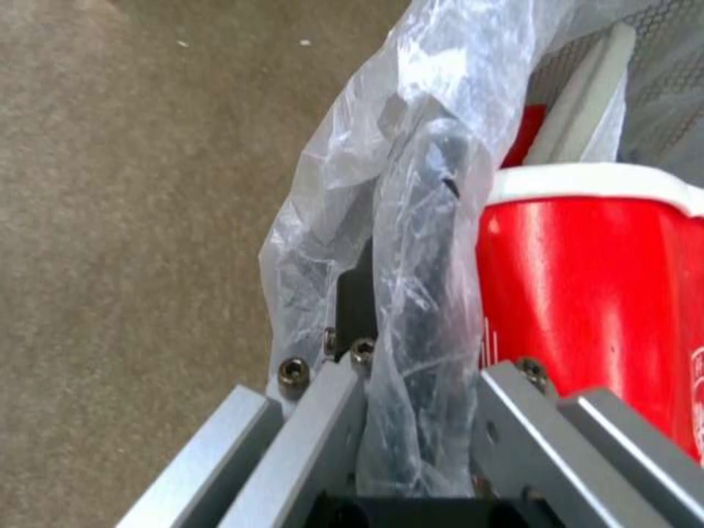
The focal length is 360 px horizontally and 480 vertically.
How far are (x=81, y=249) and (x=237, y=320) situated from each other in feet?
0.458

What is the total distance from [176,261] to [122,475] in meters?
0.140

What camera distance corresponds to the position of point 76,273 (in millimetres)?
302

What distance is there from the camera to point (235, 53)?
1.421ft

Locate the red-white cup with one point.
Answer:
(594, 292)

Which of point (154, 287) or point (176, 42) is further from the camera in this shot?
point (176, 42)

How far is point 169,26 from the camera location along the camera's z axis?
406 mm

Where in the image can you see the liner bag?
[411,219]

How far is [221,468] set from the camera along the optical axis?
0.065 m

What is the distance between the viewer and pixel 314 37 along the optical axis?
0.497m

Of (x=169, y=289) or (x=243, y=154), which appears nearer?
(x=169, y=289)

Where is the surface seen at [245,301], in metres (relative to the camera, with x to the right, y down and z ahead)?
(-0.103, 0.026, 0.352)

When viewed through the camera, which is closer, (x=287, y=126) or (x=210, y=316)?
(x=210, y=316)

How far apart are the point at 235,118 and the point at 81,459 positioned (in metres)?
0.282

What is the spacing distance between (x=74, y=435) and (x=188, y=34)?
332mm

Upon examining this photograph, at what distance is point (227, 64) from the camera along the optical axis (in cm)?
42.4

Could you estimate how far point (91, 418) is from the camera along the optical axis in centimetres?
28.1

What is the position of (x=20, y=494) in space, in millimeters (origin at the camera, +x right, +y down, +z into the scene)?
(-237, 123, 256)

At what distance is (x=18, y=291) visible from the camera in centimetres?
28.4
